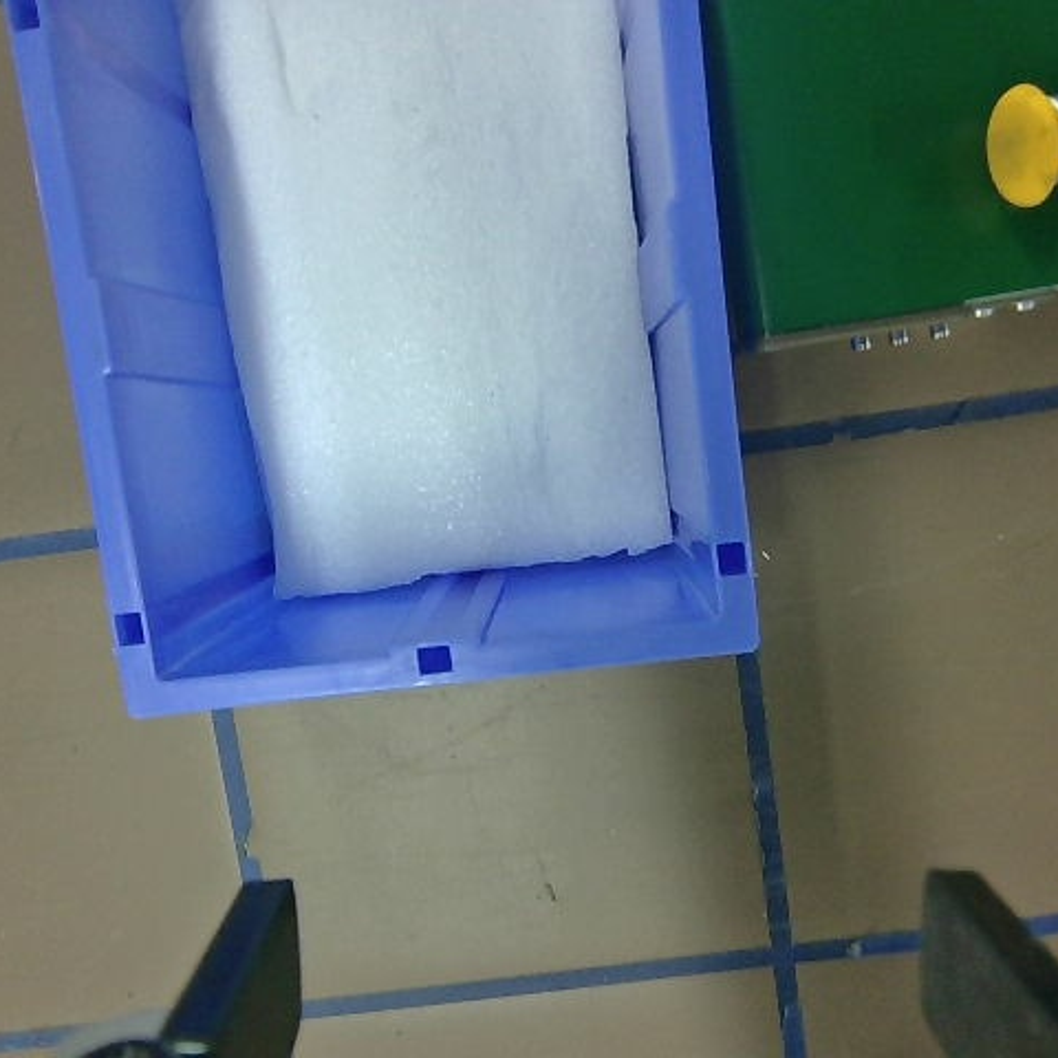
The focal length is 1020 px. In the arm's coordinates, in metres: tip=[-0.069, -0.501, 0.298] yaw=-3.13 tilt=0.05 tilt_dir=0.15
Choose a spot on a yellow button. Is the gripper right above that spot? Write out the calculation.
Yellow button: at (1028, 133)
Going straight down, the gripper lands at: (585, 660)
Error right in the image ≈ 0.149 m
Error up in the image ≈ 0.167 m
Image right, in the arm's axes = (cos(yaw), sin(yaw)) = (cos(-3.13), sin(-3.13)) = (-1.000, -0.012)
Image up, in the arm's axes = (-sin(yaw), cos(yaw)) = (0.012, -1.000)
Move = error right × image right + error up × image up = 0.149 × (-1.000, -0.012) + 0.167 × (0.012, -1.000) = (-0.147, -0.169) m
Goal = tip + move = (-0.069, -0.501) + (-0.147, -0.169) = (-0.216, -0.670) m
Length of the move = √((-0.147)² + (-0.169)²) = 0.224 m
Lined up (within 0.02 m)? 0.224 ≥ 0.02, so no
